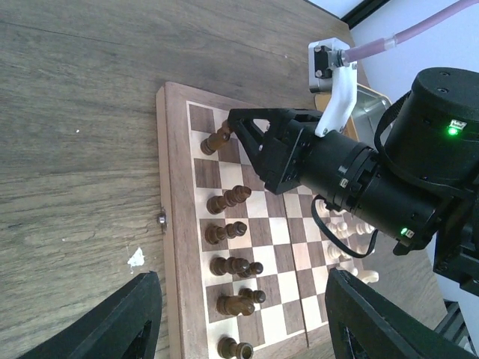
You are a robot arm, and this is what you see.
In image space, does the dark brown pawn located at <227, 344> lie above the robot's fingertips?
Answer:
no
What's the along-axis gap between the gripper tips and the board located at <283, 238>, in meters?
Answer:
0.206 m
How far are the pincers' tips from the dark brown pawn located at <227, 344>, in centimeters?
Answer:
18.5 cm
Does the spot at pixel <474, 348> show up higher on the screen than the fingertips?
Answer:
no
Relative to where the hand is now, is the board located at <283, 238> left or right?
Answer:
right
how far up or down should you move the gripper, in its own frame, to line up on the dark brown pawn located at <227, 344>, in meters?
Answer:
down 0.158 m
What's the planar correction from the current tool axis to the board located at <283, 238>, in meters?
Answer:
right 0.046 m / down 0.129 m
